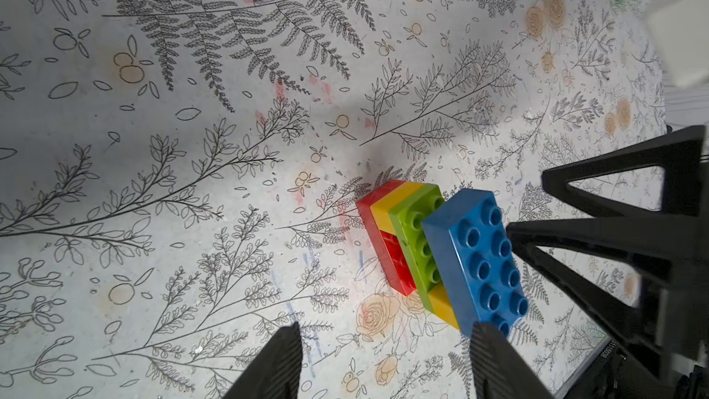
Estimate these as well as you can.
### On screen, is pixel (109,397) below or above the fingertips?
below

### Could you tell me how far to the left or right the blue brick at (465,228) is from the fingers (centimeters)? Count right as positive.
3.6

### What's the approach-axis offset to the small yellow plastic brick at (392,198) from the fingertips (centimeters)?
9.3

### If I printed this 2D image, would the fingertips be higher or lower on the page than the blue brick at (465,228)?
lower

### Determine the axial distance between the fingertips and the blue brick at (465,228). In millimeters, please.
47

